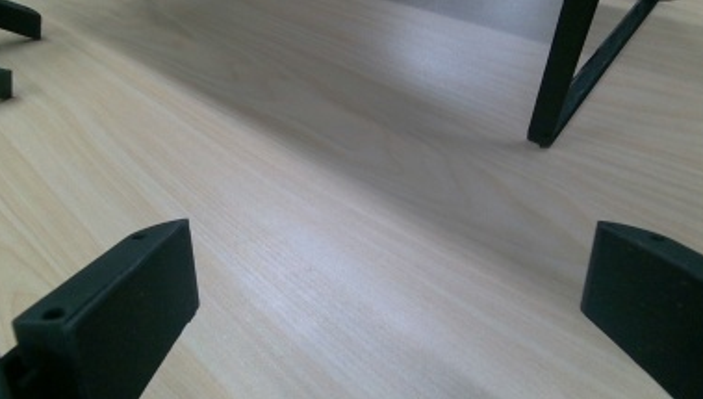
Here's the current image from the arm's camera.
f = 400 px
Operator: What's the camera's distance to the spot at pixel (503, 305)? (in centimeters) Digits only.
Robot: 17.8
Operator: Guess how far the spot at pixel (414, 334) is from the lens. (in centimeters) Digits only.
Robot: 16.9
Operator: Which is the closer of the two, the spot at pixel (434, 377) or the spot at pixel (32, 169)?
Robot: spot at pixel (434, 377)
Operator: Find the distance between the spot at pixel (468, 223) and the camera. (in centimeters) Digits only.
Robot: 21.0
